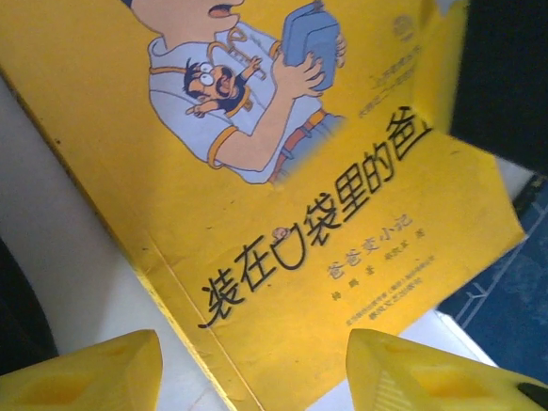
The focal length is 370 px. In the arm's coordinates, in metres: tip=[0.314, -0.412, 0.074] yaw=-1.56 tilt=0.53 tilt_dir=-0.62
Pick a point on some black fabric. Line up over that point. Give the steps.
Black fabric: pixel (501, 117)
Going straight down, the gripper lands at: (218, 304)
Gap right in the picture ≈ 0.054 m
Gap up in the picture ≈ 0.055 m
Picture right, in the arm's axes = (cos(yaw), sin(yaw)) = (cos(-1.56), sin(-1.56)) = (0.011, -1.000)
Picture up, in the arm's axes = (-sin(yaw), cos(yaw)) = (1.000, 0.011)
Move = gap right × picture right + gap up × picture up = 0.054 × (0.011, -1.000) + 0.055 × (1.000, 0.011) = (0.056, -0.053) m
Target = tip + move = (0.314, -0.412) + (0.056, -0.053) = (0.370, -0.465) m
Length of the move = √(0.056² + (-0.053)²) = 0.077 m
Lined up already (within 0.02 m)? 0.077 ≥ 0.02, so no
